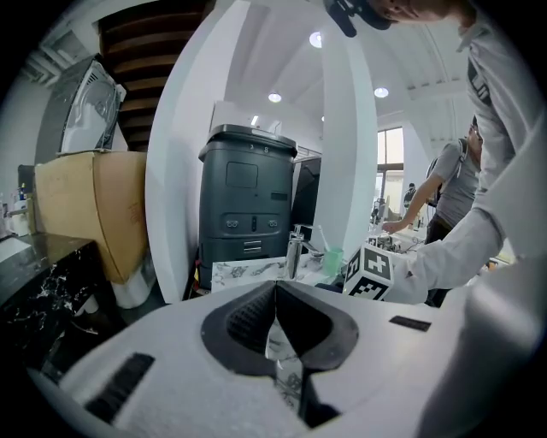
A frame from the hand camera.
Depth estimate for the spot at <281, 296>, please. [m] The distance between the lens and the spot at <281, 296> is 0.091 m.
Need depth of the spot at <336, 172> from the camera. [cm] The camera is separated from the spot at <336, 172> by 58.5 cm.
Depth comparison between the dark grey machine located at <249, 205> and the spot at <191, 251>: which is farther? Ranking the dark grey machine located at <249, 205> and the spot at <191, 251> by depth, the farther comes out as the spot at <191, 251>.
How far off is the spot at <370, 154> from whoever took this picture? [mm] In this image, the depth of the spot at <370, 154> is roughly 503 mm.
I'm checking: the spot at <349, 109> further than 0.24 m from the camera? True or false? True.
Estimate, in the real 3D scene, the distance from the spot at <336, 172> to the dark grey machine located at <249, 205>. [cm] In the real scene, the spot at <336, 172> and the dark grey machine located at <249, 205> are separated by 47.1 cm, point to point.
